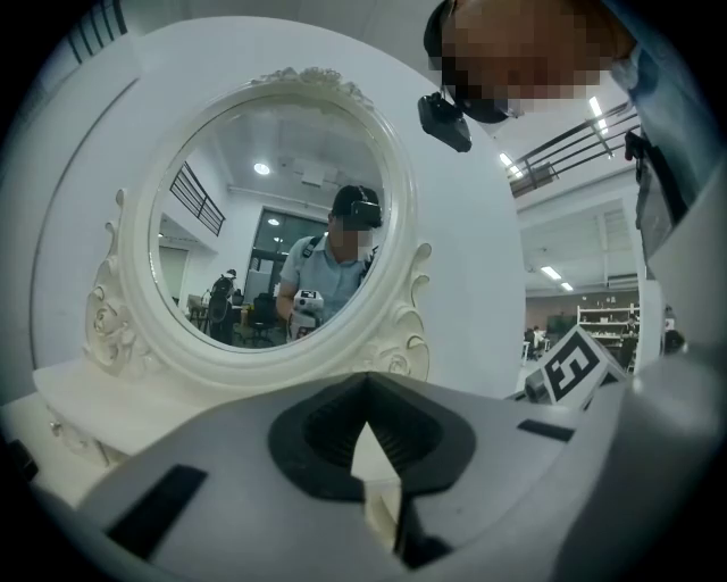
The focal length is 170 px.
(1) What distance separates the surface at (432, 238) from the camera?
Options: 34.2 centimeters | 66.6 centimeters
Solution: 34.2 centimeters
(2) is the surface at (247, 383) behind the surface at (454, 251) depth-wise
Options: No | Yes
Solution: No
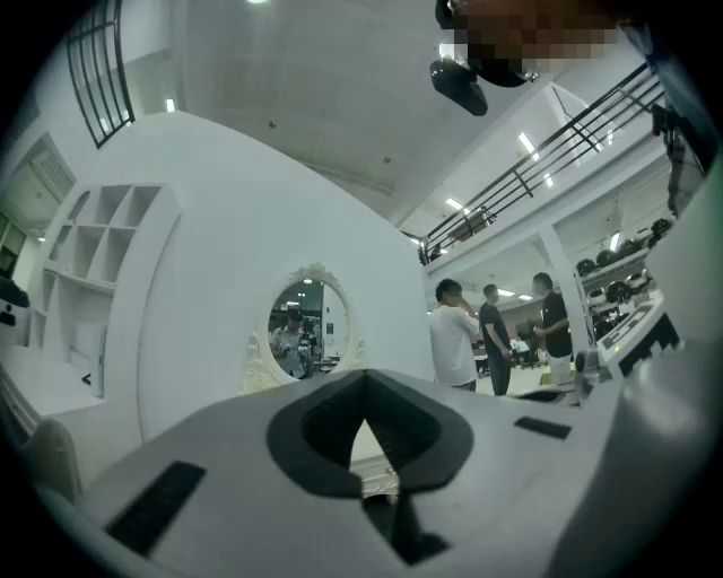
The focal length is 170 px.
(3) What distance separates the surface at (328, 266) from the camera?
Options: 103.5 centimeters | 49.2 centimeters
Solution: 103.5 centimeters
(4) is the surface at (219, 225) behind the surface at (512, 218) depth-wise
Options: No | Yes
Solution: No
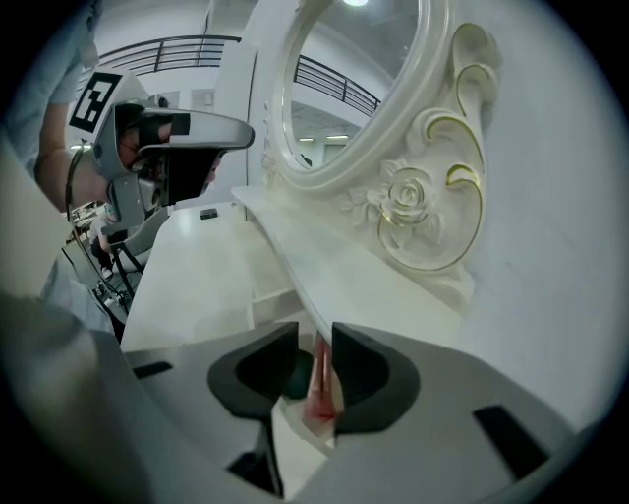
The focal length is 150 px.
(5) What distance separates the surface at (224, 264) from the camera?
Options: 14.7 centimeters | 28.9 centimeters
Solution: 28.9 centimeters
(6) is the surface at (405, 131) behind the surface at (342, 228) depth-wise
Options: Yes | No
Solution: No
